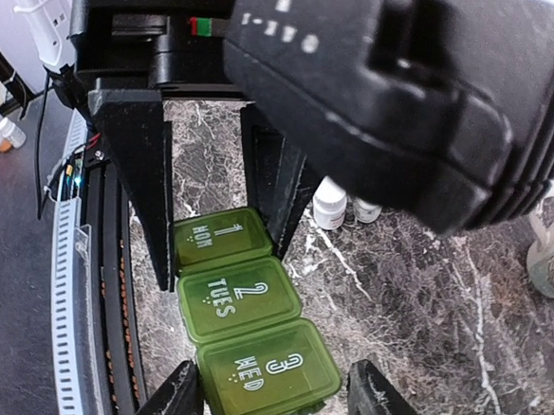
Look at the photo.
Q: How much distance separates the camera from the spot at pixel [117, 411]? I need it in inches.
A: ~10.6 inches
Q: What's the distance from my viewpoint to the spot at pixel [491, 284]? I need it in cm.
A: ~28.3 centimeters
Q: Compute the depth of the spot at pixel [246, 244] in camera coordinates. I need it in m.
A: ~0.125 meters
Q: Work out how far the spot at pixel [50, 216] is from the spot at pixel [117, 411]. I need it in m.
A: ~0.288 meters
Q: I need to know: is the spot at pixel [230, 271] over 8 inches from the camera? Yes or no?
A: No
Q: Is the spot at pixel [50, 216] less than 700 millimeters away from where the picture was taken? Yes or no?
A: Yes
